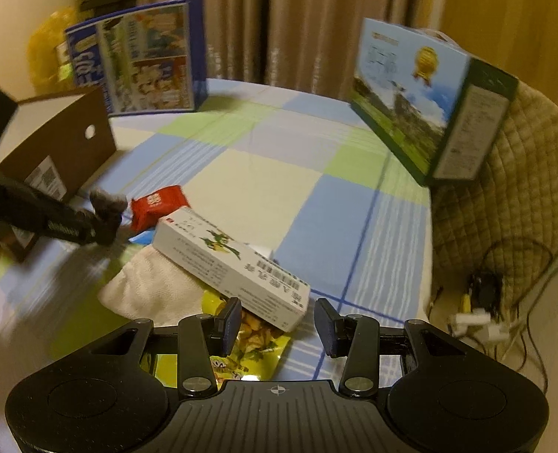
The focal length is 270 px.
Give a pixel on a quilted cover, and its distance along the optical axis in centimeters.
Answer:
(500,189), 43.8 centimeters

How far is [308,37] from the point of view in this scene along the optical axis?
1198 mm

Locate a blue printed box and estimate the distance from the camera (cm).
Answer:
(141,60), 39.2 cm

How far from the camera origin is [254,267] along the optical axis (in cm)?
20.6

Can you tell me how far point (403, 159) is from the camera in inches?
15.45

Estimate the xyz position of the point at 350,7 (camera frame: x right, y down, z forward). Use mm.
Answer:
(351, -1091, 1020)

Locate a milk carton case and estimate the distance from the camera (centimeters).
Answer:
[426, 104], 31.1 centimeters

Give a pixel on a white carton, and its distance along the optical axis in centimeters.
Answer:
(234, 263), 19.6 centimeters

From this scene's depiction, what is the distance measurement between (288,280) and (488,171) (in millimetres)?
481

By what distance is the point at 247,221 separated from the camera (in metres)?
0.30

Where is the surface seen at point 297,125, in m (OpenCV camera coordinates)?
(0.032, -0.174, 0.457)

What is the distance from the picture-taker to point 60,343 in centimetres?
18.0

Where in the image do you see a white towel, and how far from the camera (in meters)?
[149,289], 0.184 meters

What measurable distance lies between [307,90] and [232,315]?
1.55 metres

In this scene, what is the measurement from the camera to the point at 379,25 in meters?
0.36

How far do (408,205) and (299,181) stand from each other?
0.15 meters

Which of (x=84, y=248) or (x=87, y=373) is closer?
(x=87, y=373)

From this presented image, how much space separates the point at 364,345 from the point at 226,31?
5.779 ft

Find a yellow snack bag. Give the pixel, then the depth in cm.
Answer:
(252, 343), 19.5 cm

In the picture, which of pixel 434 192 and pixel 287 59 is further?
pixel 287 59

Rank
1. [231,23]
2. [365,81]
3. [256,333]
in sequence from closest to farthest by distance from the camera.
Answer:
[256,333]
[365,81]
[231,23]

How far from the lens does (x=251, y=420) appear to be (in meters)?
0.04

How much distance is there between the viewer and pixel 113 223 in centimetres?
25.0
